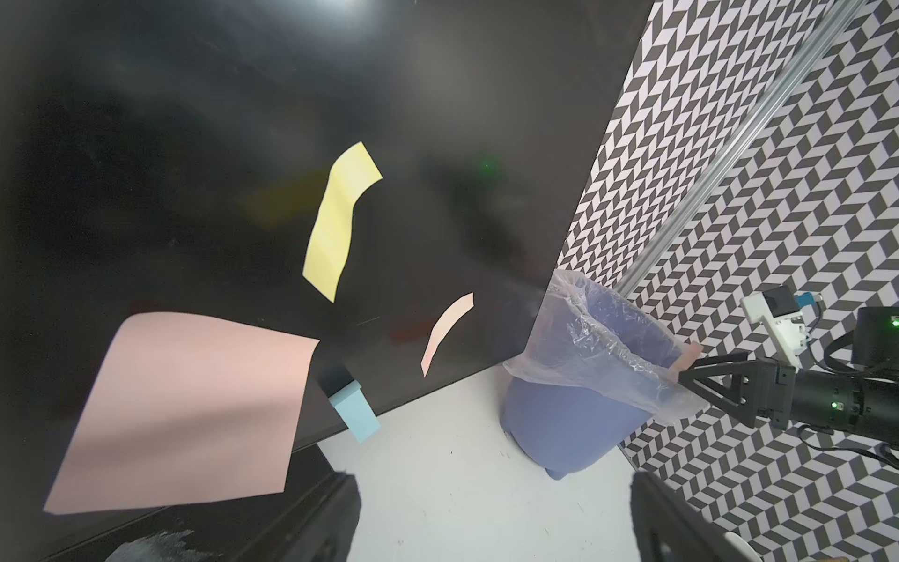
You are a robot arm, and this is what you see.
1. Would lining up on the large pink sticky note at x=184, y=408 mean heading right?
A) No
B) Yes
A) No
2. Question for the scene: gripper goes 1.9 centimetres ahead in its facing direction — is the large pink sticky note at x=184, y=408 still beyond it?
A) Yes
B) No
A) Yes
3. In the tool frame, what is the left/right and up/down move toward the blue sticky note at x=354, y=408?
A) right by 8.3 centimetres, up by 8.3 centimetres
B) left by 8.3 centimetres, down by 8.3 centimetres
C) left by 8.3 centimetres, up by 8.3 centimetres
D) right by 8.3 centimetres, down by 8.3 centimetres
B) left by 8.3 centimetres, down by 8.3 centimetres
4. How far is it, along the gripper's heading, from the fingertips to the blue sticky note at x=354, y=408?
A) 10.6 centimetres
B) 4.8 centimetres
A) 10.6 centimetres
